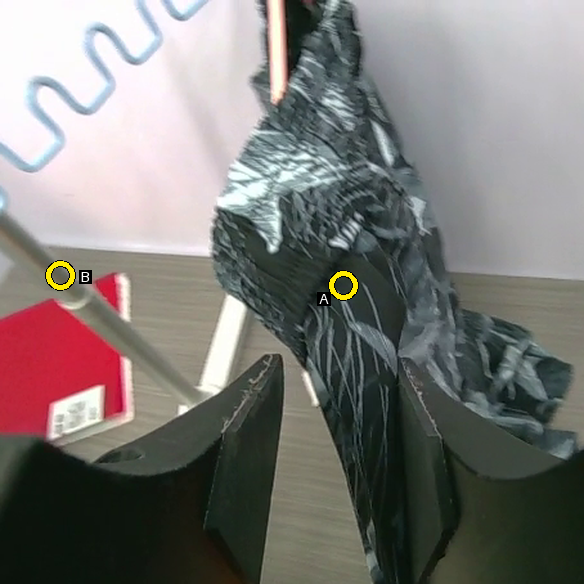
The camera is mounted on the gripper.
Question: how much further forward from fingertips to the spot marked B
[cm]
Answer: Approx. 16.1 centimeters

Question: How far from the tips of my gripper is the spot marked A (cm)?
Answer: Approx. 3.7 centimeters

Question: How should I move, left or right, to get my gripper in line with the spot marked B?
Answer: Left

